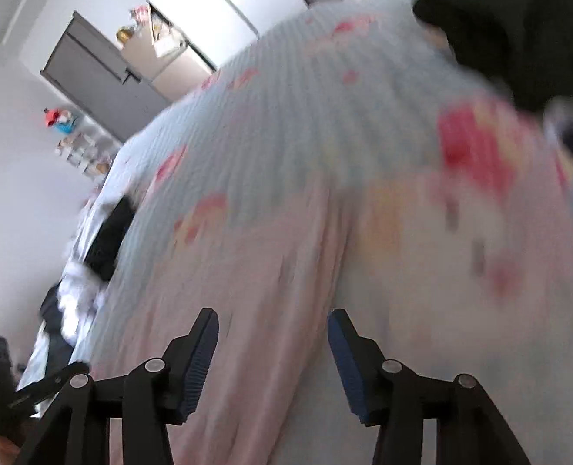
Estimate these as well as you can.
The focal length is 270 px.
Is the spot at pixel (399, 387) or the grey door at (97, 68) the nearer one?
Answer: spot at pixel (399, 387)
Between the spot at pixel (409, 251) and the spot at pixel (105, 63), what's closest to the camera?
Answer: spot at pixel (409, 251)
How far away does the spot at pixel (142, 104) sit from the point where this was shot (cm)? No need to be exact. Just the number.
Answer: 212
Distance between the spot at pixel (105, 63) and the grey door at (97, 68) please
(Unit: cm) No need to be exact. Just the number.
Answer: 11
